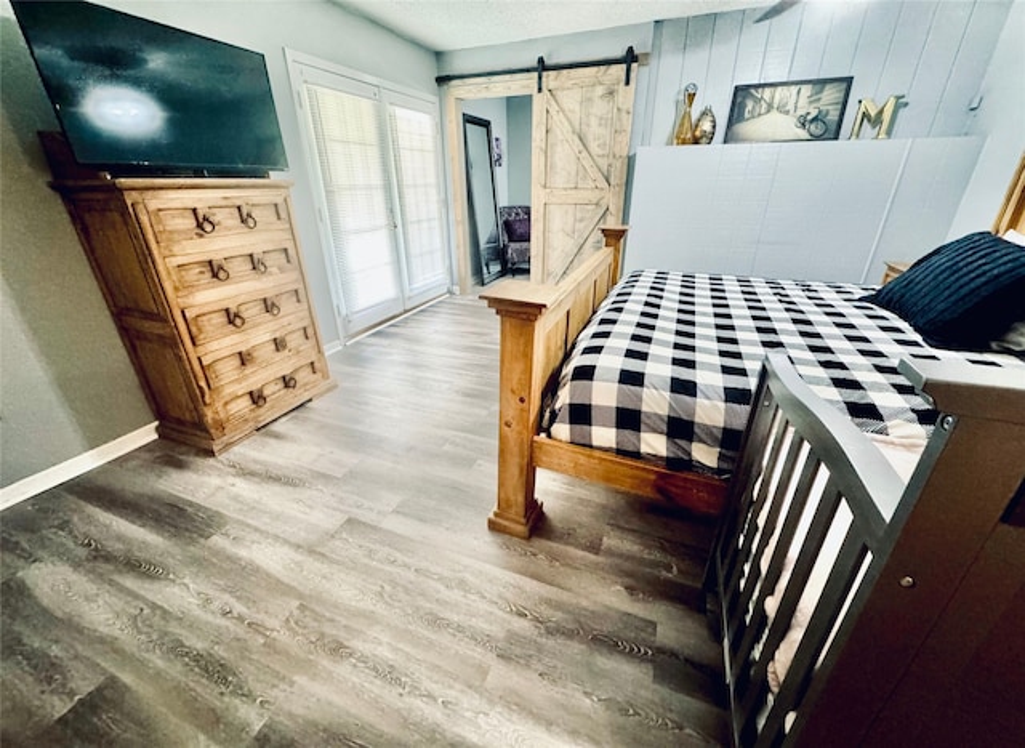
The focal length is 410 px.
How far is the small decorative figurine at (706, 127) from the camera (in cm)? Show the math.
Edges: (706, 105), (704, 144)
Actual span ≈ 30.6 cm
Apparent span = √((706 − 704)² + (144 − 105)²) = 39 px
Distance from the camera = focal length × actual span ÷ apparent span = 410 × 30.6 ÷ 39 = 321.7 cm
